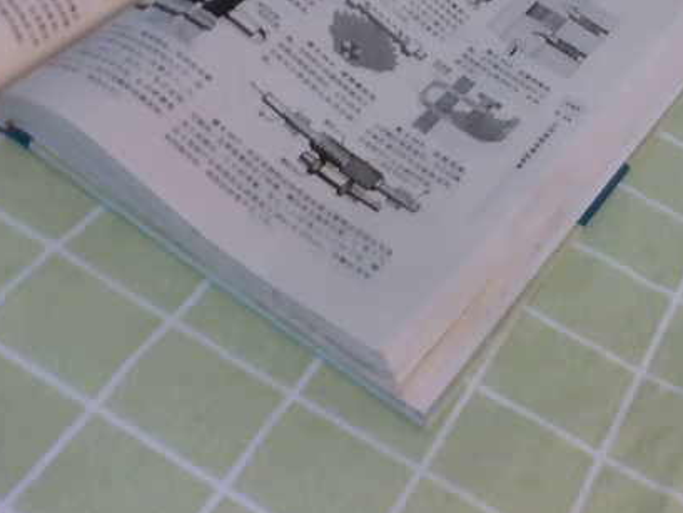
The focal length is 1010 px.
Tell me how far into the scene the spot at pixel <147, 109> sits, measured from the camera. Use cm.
roughly 36.7 cm
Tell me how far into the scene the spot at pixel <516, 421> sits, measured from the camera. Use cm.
roughly 34.0 cm
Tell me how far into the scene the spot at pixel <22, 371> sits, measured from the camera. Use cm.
roughly 32.5 cm
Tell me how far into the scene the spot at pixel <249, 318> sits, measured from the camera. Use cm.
roughly 34.9 cm
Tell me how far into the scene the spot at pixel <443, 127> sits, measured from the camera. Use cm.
roughly 39.9 cm
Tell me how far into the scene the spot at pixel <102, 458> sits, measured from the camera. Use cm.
roughly 31.2 cm
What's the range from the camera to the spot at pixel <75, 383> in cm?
roughly 32.5 cm
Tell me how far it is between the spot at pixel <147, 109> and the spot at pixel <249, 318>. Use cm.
roughly 8.5 cm
